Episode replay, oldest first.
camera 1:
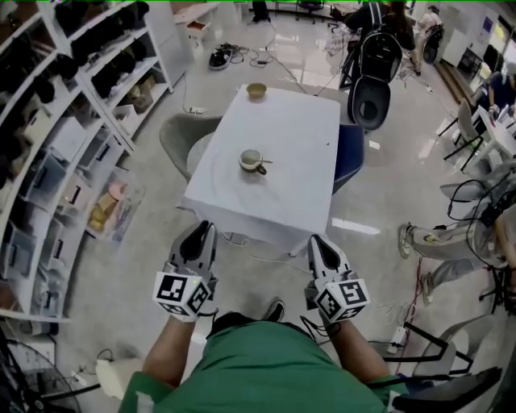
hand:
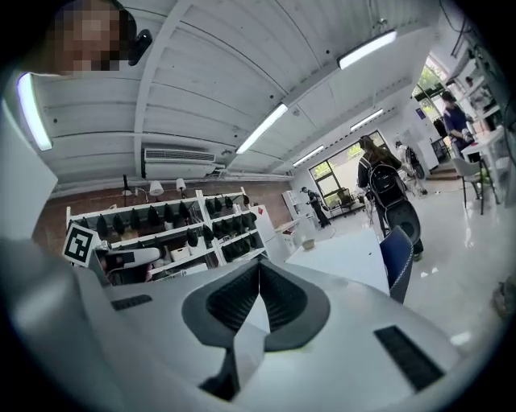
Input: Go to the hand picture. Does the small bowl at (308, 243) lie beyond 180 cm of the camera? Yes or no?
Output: no
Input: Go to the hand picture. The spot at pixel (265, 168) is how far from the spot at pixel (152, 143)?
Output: Close to 375 cm.
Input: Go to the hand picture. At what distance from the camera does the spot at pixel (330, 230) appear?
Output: Maybe 368 cm.
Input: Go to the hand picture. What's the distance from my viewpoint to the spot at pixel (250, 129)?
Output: 233 cm, roughly.
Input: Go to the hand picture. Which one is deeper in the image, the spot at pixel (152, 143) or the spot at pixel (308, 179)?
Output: The spot at pixel (308, 179) is further away.
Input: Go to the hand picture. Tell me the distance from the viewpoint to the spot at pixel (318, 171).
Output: About 503 cm.
